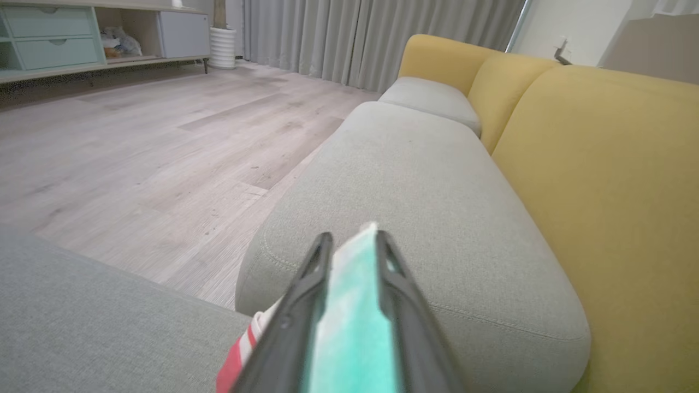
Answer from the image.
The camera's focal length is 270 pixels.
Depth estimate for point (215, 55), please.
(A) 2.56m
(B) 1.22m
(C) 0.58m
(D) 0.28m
(A) 2.56m
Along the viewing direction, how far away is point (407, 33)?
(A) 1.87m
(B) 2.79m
(B) 2.79m
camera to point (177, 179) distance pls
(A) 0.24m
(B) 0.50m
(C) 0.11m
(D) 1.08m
(D) 1.08m
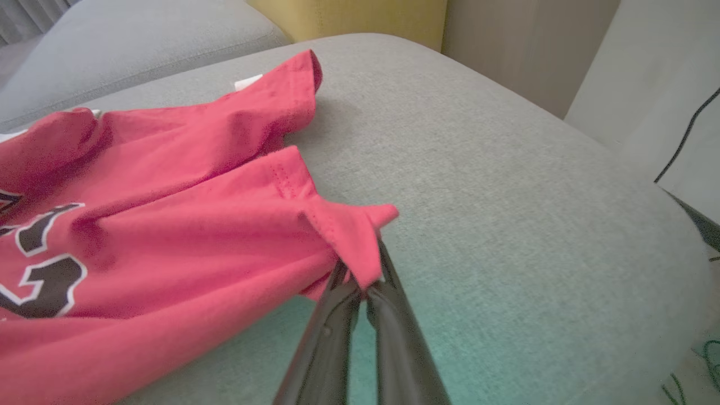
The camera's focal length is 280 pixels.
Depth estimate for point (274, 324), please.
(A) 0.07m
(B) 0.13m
(B) 0.13m
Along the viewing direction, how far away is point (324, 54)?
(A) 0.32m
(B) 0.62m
(A) 0.32m
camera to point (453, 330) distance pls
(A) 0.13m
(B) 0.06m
(A) 0.13m
